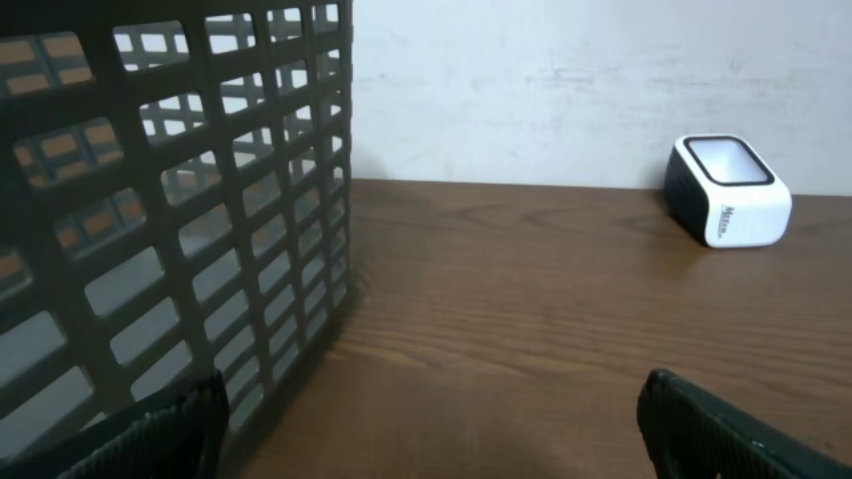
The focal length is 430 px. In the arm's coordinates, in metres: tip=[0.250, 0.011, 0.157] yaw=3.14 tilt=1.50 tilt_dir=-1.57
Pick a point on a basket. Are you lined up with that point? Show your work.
Basket: at (193, 226)
Spot straight below the gripper: below the picture
Error right in the picture: about -0.093 m
Error up in the picture: about 0.085 m
Picture right, in the arm's axes = (cos(yaw), sin(yaw)) = (cos(3.14), sin(3.14)) = (-1.000, 0.002)
Picture up, in the arm's axes = (-sin(yaw), cos(yaw)) = (-0.002, -1.000)
Move = error right * picture right + error up * picture up = -0.093 * (-1.000, 0.002) + 0.085 * (-0.002, -1.000) = (0.093, -0.085) m
Target = tip + move = (0.250, 0.011) + (0.093, -0.085) = (0.343, -0.074) m
Length of the move = sqrt(0.093^2 + (-0.085)^2) = 0.126 m
Lined up (within 0.02 m)? 0.126 >= 0.02, so no
